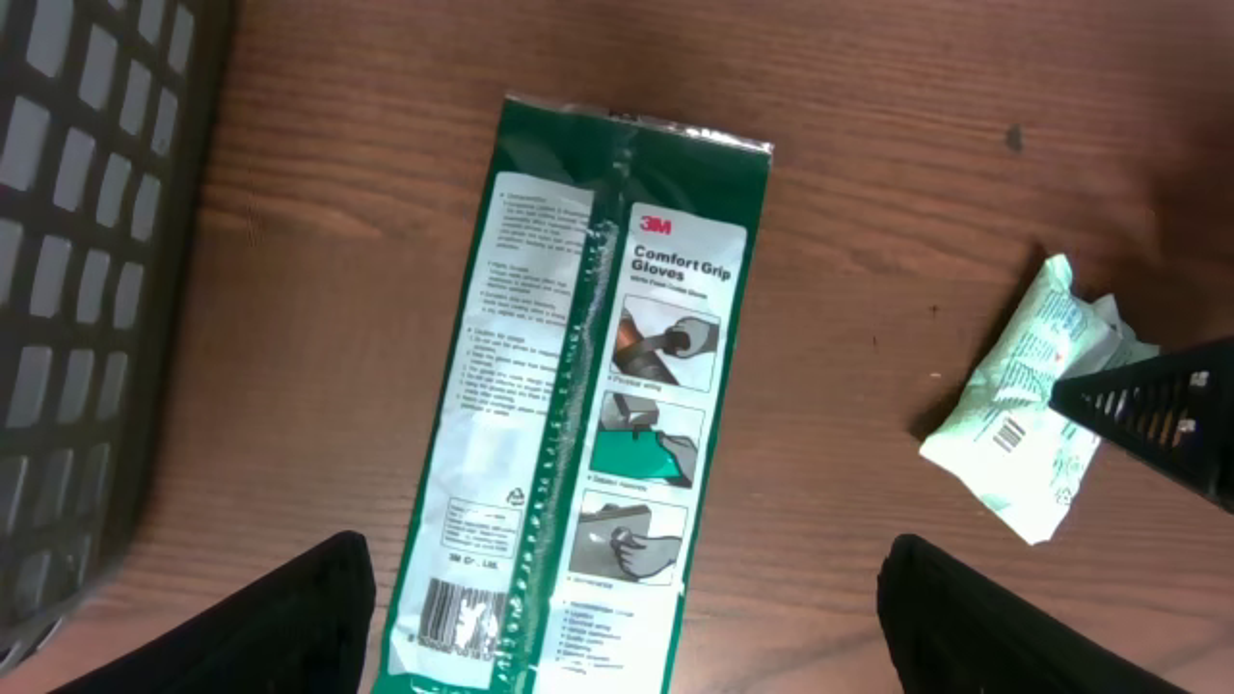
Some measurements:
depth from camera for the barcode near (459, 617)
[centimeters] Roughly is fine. 28 cm
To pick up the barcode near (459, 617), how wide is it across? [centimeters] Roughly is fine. 3 cm
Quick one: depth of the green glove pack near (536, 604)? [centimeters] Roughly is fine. 28 cm
